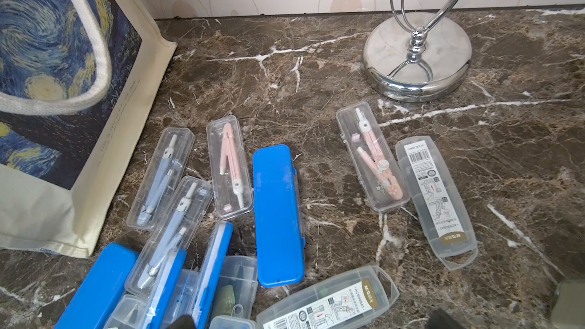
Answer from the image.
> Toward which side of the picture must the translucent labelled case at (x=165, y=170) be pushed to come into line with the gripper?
right
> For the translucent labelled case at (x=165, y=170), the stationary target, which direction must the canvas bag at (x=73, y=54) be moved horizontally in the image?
right
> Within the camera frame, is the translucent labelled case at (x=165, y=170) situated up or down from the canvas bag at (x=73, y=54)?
down
